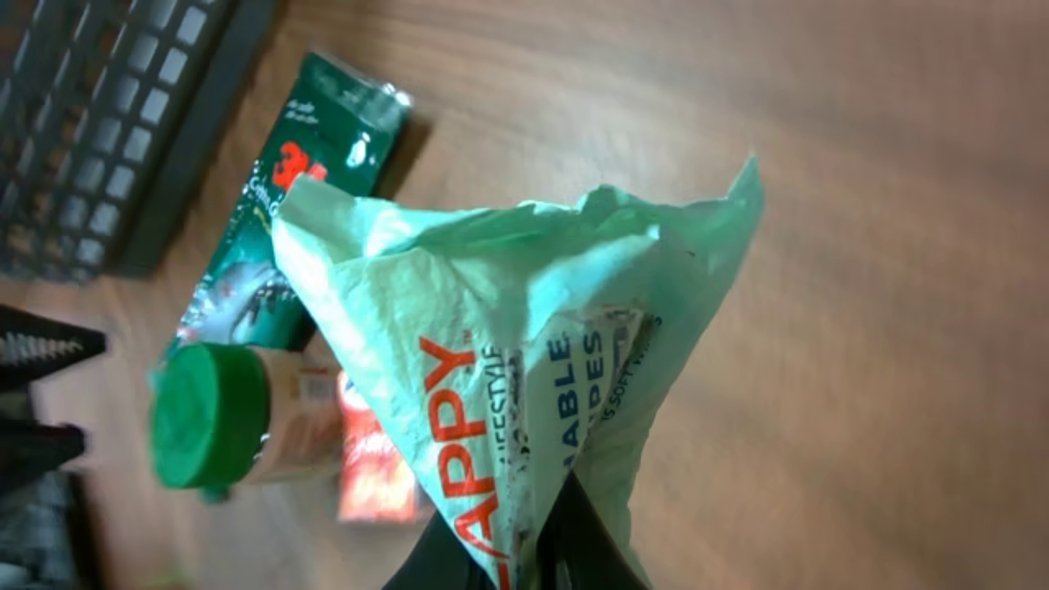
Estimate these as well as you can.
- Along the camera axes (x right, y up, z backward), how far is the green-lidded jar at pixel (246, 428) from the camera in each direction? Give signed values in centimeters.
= -11.8, -5.8, -22.8
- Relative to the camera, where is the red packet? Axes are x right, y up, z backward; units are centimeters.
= -6.1, -8.8, -23.4
